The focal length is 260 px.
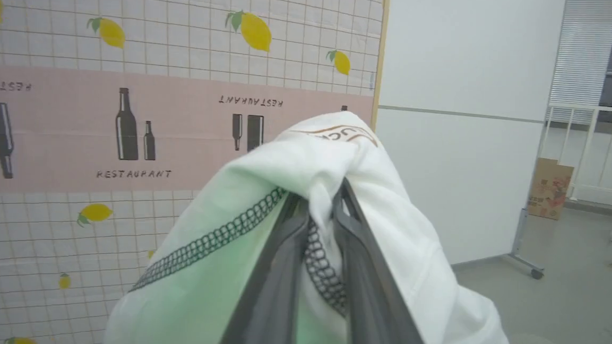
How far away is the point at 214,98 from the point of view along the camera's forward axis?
67.2 centimetres

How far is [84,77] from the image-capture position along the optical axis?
59.0 centimetres

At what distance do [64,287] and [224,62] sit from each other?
30.71 inches

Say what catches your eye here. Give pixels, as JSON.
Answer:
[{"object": "garment", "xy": [187, 291]}]

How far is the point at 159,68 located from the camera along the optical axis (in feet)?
2.04

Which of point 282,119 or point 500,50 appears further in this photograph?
point 500,50

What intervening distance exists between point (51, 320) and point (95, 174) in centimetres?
48.2

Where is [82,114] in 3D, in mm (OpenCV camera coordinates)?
(-542, -138, 621)

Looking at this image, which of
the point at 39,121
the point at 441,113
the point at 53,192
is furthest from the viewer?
the point at 441,113

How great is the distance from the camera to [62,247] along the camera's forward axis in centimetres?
70.2

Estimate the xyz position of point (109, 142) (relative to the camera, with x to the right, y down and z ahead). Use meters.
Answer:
(-0.501, -0.076, 0.663)

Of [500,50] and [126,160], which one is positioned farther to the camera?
[500,50]

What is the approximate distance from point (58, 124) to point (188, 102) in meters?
0.31

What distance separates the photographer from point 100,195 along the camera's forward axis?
27.17 inches

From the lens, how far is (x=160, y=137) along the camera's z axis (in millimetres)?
675

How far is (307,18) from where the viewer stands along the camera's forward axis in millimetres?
562

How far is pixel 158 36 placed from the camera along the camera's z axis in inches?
22.87

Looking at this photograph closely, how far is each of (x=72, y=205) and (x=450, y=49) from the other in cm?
124.5
